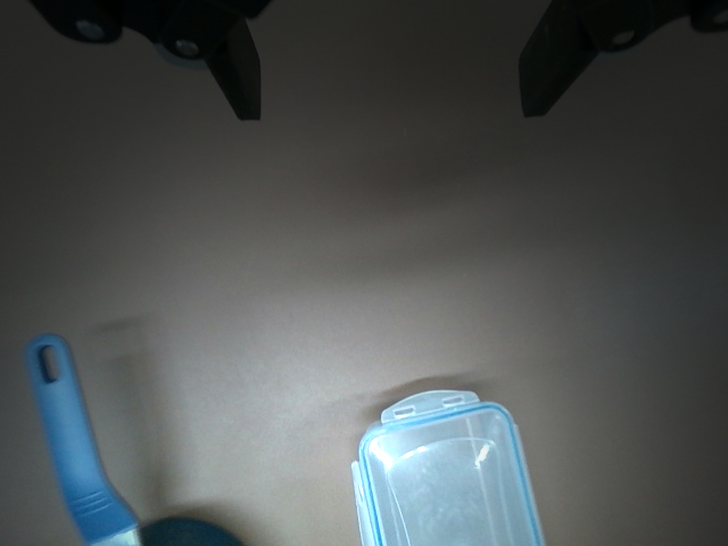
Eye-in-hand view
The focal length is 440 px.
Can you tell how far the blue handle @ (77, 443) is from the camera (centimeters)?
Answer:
approx. 31.0 cm
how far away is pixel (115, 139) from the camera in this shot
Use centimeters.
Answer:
approx. 46.5 cm
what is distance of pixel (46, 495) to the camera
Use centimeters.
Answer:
approx. 40.9 cm
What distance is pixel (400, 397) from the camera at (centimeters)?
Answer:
approx. 43.5 cm
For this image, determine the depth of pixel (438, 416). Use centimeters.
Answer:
approx. 37.3 cm
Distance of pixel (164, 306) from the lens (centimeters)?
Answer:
approx. 44.1 cm
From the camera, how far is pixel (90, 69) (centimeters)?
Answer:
approx. 47.4 cm
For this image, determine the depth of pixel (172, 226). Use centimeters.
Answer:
approx. 45.6 cm
